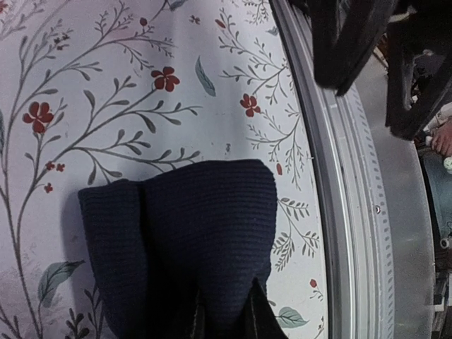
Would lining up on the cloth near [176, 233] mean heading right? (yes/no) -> No.
